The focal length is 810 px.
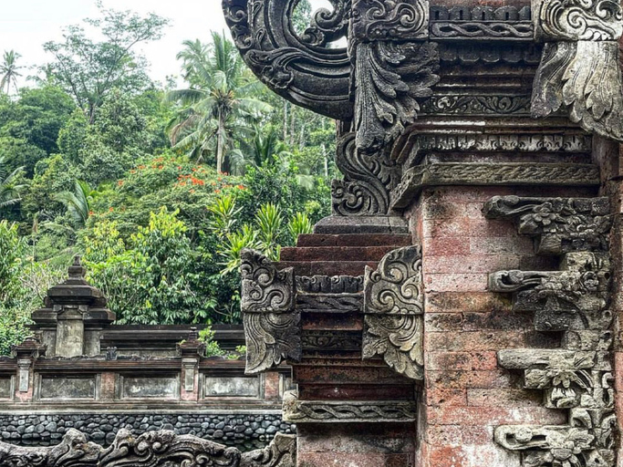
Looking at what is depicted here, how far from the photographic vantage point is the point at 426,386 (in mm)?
4711

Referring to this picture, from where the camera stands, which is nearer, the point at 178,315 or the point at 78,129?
the point at 178,315

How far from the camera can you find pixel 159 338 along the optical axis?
2151 centimetres

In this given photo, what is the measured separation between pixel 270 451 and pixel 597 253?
269 cm

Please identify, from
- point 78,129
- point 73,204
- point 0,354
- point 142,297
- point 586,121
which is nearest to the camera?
point 586,121

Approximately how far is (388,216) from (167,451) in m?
2.31

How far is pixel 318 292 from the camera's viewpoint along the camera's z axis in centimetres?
500

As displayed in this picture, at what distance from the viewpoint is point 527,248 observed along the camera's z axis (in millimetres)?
4751

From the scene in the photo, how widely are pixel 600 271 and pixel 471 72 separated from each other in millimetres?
1393

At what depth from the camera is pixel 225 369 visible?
16.8m

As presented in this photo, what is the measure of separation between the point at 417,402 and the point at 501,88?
2035mm

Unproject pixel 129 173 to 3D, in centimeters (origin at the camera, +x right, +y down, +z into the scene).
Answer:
(-755, -249, 3357)

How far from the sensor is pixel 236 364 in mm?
16821

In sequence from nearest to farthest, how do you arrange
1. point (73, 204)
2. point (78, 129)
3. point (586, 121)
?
point (586, 121), point (73, 204), point (78, 129)

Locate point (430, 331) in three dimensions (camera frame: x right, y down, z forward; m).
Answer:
(0.69, 0.57, 4.68)

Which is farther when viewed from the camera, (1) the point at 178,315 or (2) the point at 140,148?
(2) the point at 140,148

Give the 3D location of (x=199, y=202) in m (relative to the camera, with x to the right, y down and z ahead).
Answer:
(-4.22, -1.18, 30.32)

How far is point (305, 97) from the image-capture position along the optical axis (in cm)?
584

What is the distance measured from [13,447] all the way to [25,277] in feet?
72.9

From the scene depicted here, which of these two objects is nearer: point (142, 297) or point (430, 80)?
point (430, 80)

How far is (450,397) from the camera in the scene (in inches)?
182

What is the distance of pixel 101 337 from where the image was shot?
2128cm

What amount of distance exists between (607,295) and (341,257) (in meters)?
1.67
